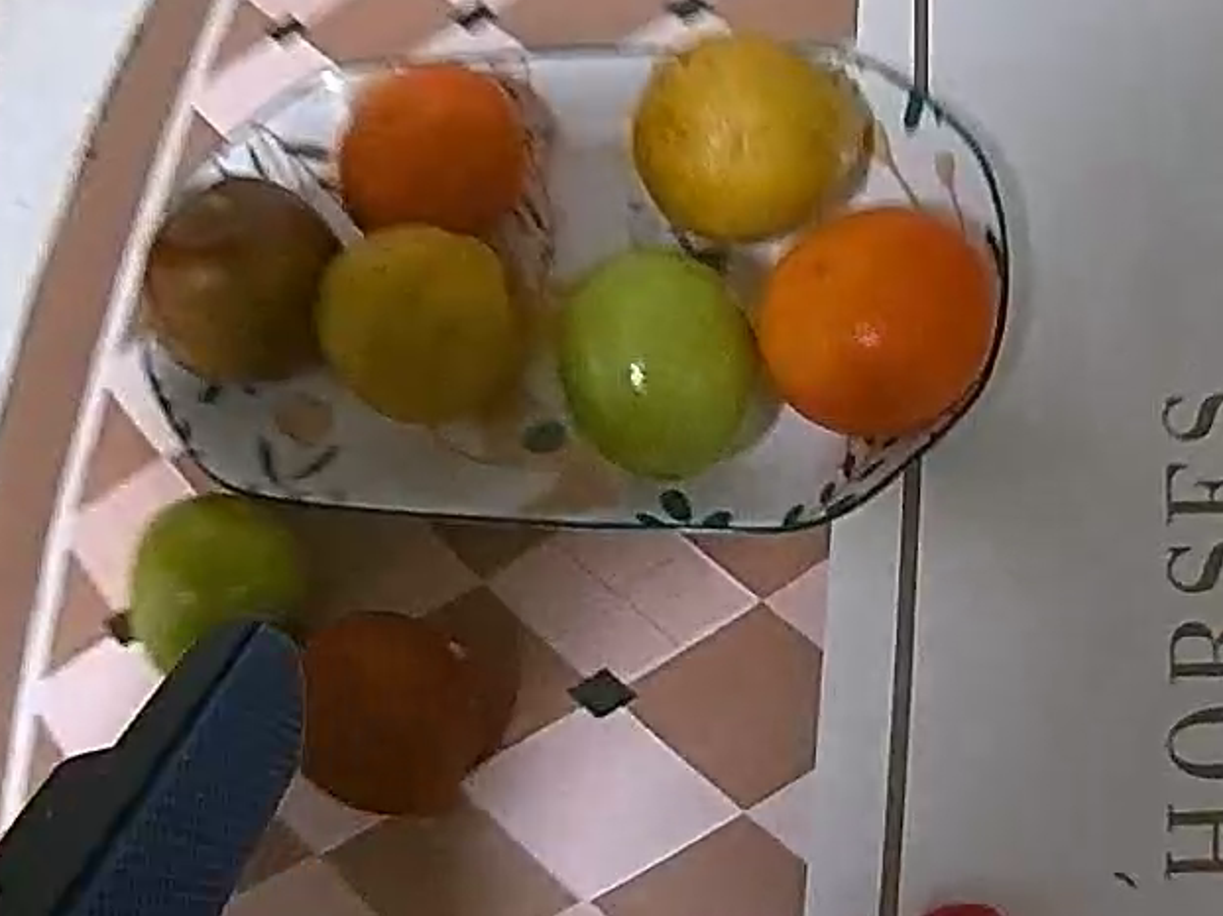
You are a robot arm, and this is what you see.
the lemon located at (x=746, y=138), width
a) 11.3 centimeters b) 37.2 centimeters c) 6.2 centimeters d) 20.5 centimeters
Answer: c) 6.2 centimeters
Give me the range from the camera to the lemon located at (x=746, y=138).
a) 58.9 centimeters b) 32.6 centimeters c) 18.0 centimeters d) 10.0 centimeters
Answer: b) 32.6 centimeters
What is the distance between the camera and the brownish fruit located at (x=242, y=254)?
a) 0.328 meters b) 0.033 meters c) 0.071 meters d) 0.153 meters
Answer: a) 0.328 meters
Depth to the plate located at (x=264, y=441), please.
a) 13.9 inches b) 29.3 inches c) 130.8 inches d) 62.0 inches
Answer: a) 13.9 inches
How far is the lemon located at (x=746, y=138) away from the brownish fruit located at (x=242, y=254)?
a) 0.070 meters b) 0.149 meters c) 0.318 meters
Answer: b) 0.149 meters
